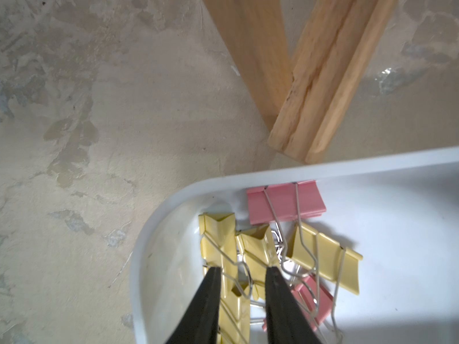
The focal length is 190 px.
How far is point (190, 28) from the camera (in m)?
0.14
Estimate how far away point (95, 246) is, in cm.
15.9
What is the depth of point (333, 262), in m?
0.13
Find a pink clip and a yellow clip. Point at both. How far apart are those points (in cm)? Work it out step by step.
Pink clip: at (281, 192), depth ≈ 13.6 cm
Yellow clip: at (254, 240), depth ≈ 13.6 cm
Offset across the image ≈ 3.7 cm
Depth offset = 13.6 - 13.6 = 0.0 cm
Straight-line distance = √(offset across the image² + depth offset²) = √(3.7² + 0.0²) = 3.7 cm
